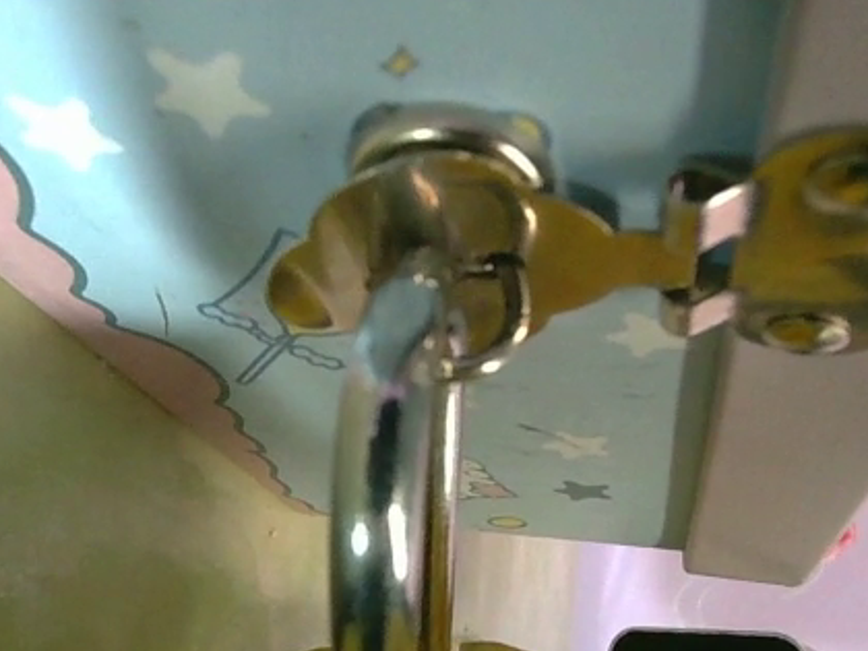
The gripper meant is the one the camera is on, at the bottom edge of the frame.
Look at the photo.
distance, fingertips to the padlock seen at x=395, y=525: 0.048 m
